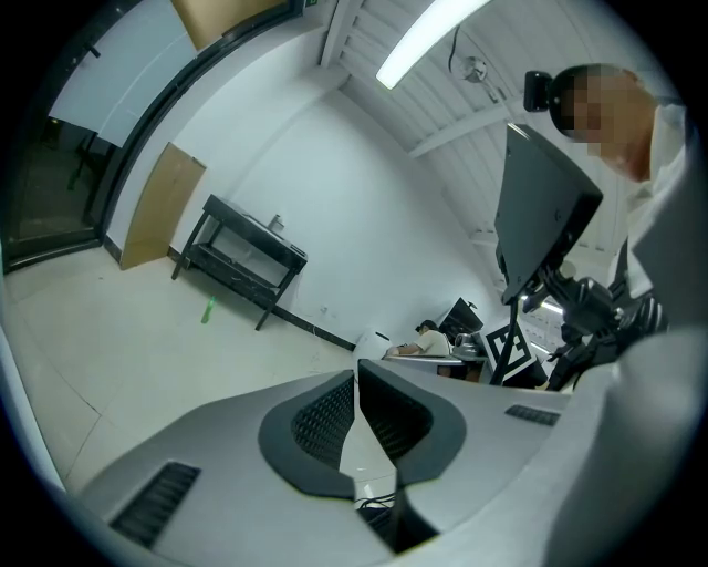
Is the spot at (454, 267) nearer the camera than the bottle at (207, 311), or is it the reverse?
The bottle at (207, 311).
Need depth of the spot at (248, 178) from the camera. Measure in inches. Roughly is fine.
About 55 inches.
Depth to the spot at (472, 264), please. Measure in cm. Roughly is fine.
About 275 centimetres.
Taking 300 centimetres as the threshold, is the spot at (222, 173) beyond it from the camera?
Nope.
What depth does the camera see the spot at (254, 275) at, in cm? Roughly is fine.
About 159 centimetres.
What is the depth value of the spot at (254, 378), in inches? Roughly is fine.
About 39 inches.
